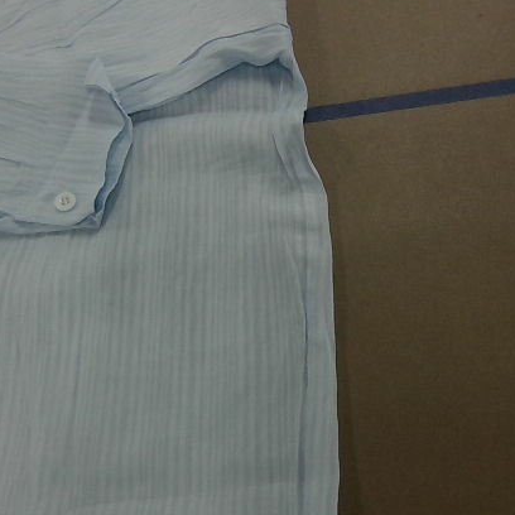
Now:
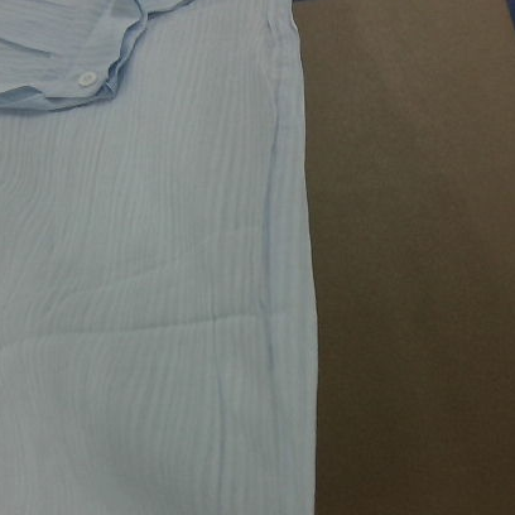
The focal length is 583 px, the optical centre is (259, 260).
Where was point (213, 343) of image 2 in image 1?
out of view
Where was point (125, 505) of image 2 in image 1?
out of view
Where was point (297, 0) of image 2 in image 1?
[307, 122]
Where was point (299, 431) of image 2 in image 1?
out of view
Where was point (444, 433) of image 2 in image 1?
out of view
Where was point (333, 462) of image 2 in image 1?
out of view
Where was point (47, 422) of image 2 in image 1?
out of view
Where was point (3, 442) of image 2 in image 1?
out of view
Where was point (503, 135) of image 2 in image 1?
out of view
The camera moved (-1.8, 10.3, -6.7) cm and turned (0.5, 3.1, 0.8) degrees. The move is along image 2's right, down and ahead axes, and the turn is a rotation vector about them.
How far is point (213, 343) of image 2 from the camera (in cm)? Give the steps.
In image 1: out of view, so can't triangulate
Depth by eye: about 29.7 cm
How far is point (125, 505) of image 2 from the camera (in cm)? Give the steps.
In image 1: out of view, so can't triangulate
Depth by eye: about 27.6 cm
